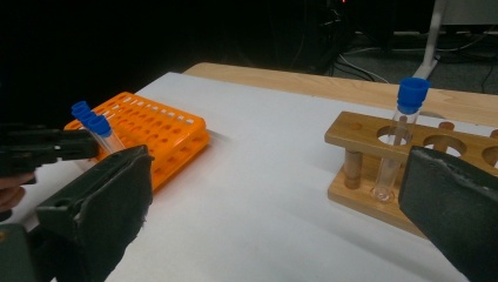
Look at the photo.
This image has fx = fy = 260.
The blue cap at x=414, y=85 doesn't move, so does the orange rack at x=149, y=123 have to travel farther from the camera or closer to the camera to get to it? -> Closer
quick one: does the blue cap at x=414, y=85 move right or left to get to the orange rack at x=149, y=123? -> Left
